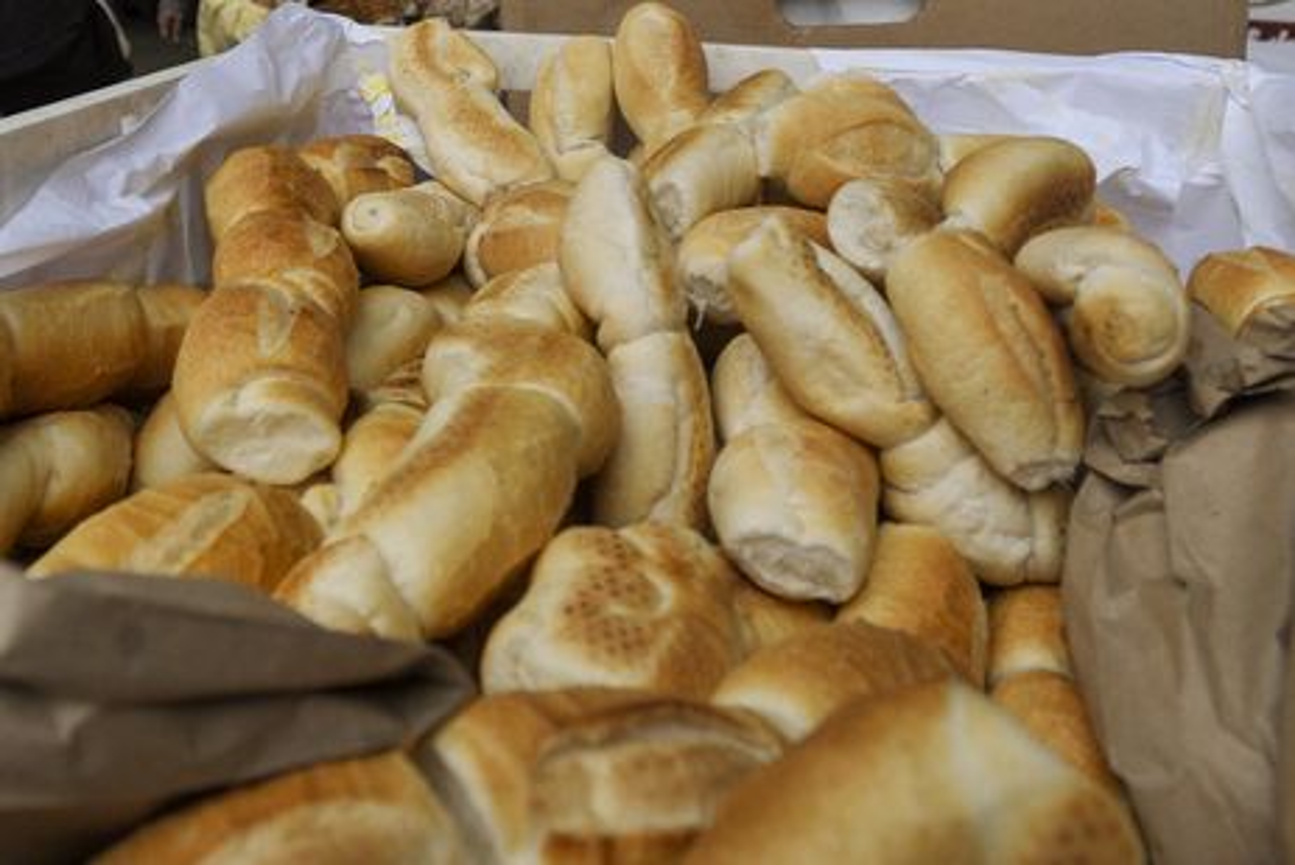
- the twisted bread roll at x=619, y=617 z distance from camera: 69.2 centimetres
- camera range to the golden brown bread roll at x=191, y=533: 72.3 centimetres
